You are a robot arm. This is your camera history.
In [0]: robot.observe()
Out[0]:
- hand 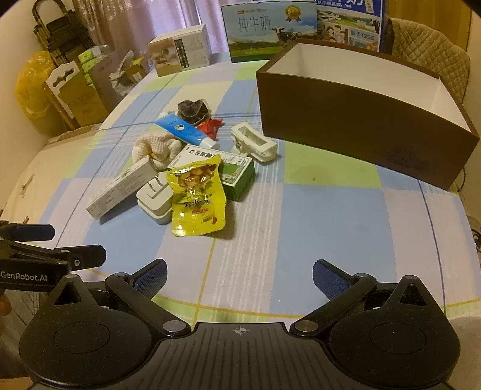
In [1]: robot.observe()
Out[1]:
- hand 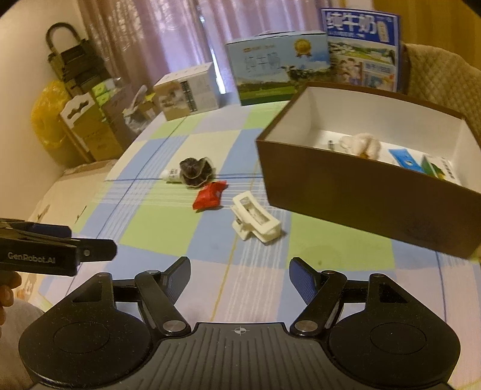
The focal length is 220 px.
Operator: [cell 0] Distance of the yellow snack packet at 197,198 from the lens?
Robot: Approximately 274 mm.
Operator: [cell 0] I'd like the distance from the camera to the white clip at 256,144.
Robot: Approximately 322 mm.
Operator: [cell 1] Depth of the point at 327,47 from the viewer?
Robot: Approximately 454 mm.
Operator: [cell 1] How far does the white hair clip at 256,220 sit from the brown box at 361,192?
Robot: Approximately 143 mm.
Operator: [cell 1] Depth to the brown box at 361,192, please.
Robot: Approximately 238 mm.
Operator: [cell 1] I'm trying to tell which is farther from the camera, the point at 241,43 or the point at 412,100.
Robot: The point at 241,43.
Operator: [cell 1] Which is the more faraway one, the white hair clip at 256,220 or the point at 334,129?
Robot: The point at 334,129.
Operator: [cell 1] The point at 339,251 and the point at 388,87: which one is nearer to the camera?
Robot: The point at 339,251.
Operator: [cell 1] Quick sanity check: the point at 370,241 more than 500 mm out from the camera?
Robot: No.
